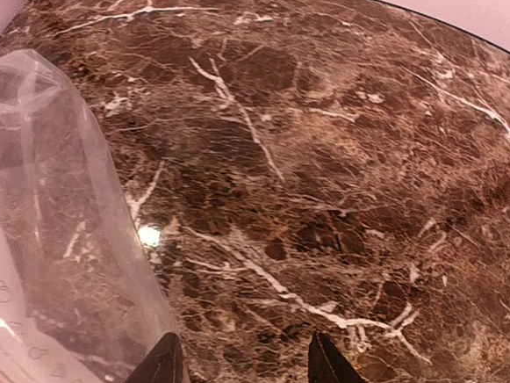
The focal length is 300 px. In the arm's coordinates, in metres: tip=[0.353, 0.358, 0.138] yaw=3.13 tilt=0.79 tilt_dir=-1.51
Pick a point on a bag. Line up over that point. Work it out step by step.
Bag: at (46, 239)
Going straight down, the gripper lands at: (259, 320)
Offset right in the image ≈ -0.194 m
Offset up in the image ≈ 0.059 m
Image right, in the arm's axes = (cos(yaw), sin(yaw)) = (cos(3.13), sin(3.13)) = (-1.000, 0.012)
Image up, in the arm's axes = (-sin(yaw), cos(yaw)) = (-0.012, -1.000)
Move = offset right * image right + offset up * image up = -0.194 * (-1.000, 0.012) + 0.059 * (-0.012, -1.000) = (0.193, -0.061) m
Goal = tip + move = (0.353, 0.358) + (0.193, -0.061) = (0.546, 0.297) m
Length of the move = sqrt(0.193^2 + (-0.061)^2) = 0.202 m
Lined up to begin with (within 0.02 m)? 0.202 >= 0.02, so no
